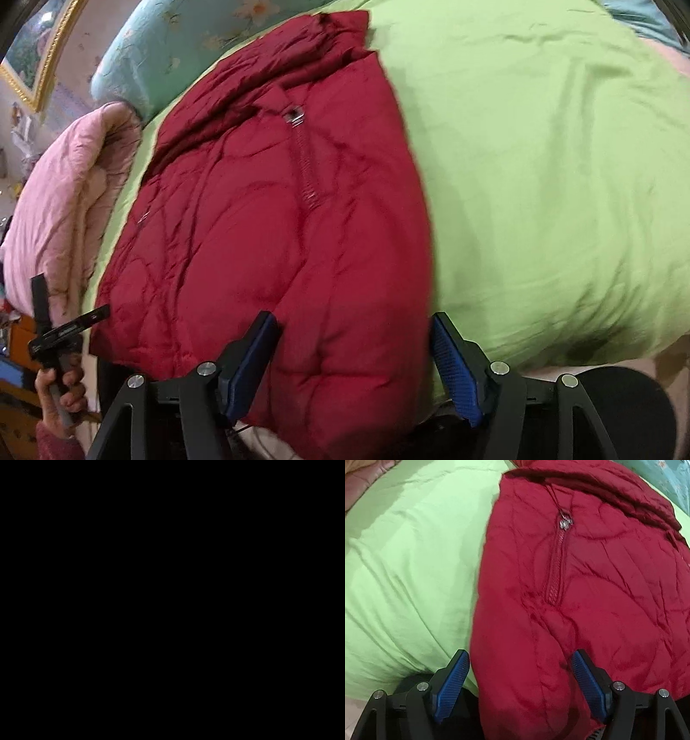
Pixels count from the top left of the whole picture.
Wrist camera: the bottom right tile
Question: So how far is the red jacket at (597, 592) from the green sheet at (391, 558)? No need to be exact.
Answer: 9 inches

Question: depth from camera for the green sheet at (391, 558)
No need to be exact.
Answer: 6 inches

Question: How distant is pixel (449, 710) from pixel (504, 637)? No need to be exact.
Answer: 2 inches

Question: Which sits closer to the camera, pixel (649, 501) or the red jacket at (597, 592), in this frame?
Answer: The red jacket at (597, 592)

